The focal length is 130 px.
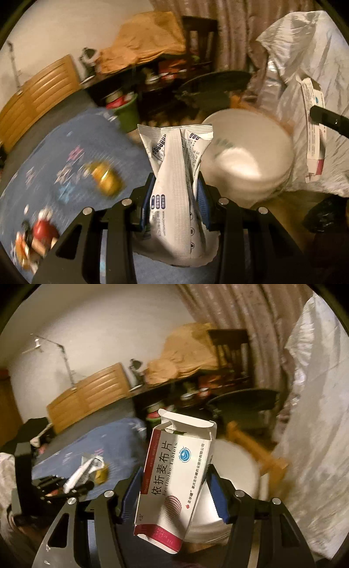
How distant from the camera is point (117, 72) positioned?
981 mm

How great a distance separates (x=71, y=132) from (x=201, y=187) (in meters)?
0.660

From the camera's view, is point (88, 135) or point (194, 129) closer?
point (194, 129)

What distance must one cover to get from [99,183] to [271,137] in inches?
16.58

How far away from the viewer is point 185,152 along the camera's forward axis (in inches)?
4.73

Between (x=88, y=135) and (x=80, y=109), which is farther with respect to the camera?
(x=80, y=109)

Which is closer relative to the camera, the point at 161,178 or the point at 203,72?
the point at 161,178

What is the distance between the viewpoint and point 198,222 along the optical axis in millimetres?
79

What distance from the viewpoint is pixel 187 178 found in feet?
0.334

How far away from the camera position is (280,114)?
0.399 meters

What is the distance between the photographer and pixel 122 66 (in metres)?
1.024

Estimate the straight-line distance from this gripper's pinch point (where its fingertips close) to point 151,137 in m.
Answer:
0.048

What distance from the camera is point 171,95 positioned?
1.309m

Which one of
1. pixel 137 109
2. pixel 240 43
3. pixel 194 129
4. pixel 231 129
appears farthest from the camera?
pixel 137 109

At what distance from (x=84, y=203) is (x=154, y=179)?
242 mm

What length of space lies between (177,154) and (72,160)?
40.7 cm

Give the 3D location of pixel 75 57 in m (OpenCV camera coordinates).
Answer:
(-1.239, -1.074, 1.047)

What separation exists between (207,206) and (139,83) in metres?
1.340

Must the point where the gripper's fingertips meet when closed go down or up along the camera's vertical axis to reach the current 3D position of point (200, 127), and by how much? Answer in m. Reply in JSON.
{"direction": "up", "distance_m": 0.052}

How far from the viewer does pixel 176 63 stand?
1.124 metres

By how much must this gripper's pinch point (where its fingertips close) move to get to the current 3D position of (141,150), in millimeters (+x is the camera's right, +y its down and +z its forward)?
(-93, -19, 230)

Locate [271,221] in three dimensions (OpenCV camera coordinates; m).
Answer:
(0.053, 0.043, 0.051)

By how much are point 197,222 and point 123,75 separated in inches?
51.88

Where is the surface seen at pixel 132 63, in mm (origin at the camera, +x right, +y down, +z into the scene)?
(-402, -747, 1018)

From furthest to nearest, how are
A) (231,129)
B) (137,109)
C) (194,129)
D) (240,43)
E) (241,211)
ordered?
1. (137,109)
2. (240,43)
3. (231,129)
4. (194,129)
5. (241,211)

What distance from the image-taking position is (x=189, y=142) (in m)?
0.125

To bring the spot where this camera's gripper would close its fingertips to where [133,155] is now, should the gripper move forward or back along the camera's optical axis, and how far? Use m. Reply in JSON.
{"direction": "forward", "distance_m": 0.198}
